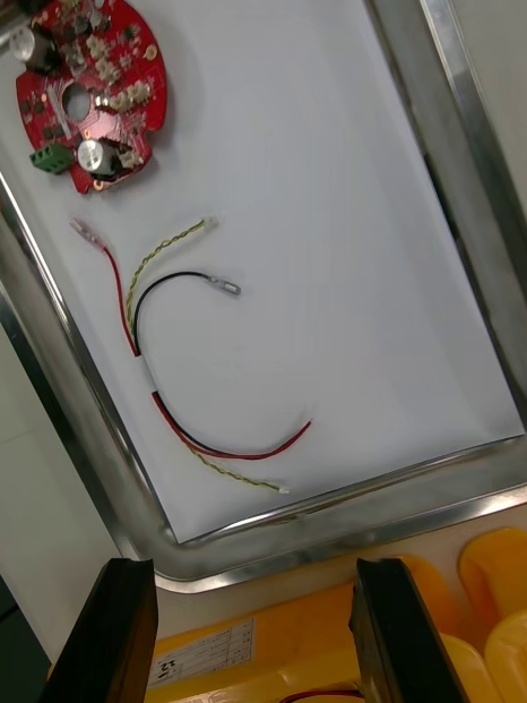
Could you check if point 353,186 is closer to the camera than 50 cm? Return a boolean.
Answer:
True
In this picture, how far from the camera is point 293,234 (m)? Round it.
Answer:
About 0.24 m
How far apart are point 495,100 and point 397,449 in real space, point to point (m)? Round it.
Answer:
About 0.18 m
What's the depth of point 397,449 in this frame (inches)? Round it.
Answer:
About 10 in
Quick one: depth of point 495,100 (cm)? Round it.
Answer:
About 21 cm
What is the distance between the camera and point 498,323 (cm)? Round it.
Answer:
About 23 cm
